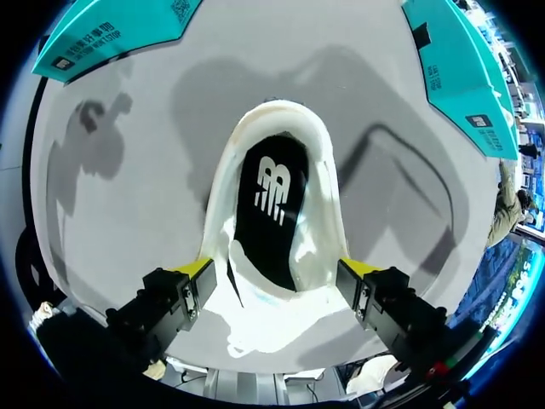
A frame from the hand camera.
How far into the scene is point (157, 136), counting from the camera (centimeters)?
17.5

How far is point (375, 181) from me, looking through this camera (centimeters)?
20.8

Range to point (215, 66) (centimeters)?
16.7

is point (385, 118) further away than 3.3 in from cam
Yep.

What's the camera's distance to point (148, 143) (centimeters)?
17.4

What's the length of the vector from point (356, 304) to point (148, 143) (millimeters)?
253

